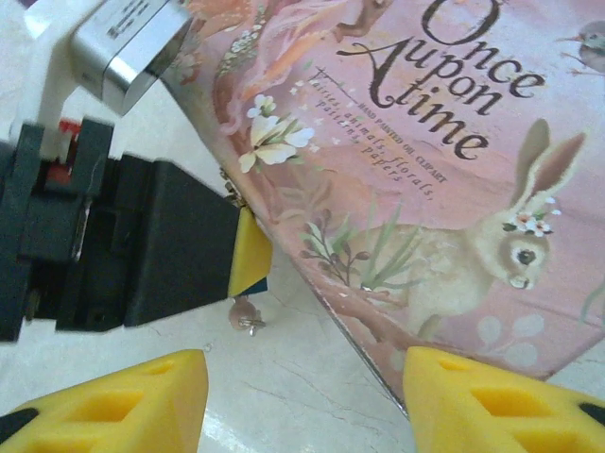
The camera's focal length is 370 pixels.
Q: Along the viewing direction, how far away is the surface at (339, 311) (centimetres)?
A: The camera is 12.5 centimetres from the surface at (339, 311).
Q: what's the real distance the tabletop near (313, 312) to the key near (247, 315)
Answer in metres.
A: It comes to 0.040 metres.
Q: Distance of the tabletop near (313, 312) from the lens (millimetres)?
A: Roughly 213 millimetres.
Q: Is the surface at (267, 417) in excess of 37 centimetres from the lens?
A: No
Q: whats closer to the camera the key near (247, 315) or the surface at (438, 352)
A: It looks like the surface at (438, 352) is nearer.
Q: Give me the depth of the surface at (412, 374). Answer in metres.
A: Estimated at 0.086 metres.
